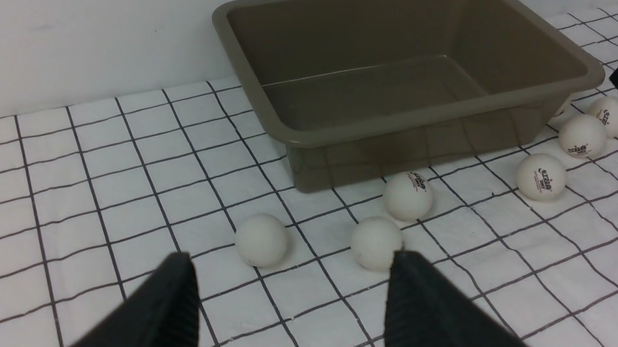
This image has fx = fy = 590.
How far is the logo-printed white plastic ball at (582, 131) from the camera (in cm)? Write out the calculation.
True size ≈ 3.9 cm
Opposite edges: (582, 114), (582, 157)
Apparent size = 157 - 114 = 43 px
Distance from the camera = focal length * true size / apparent size = 590 * 3.9 / 43 = 53.5 cm
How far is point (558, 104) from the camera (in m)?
0.520
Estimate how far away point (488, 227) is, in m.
0.490
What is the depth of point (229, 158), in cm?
54.5
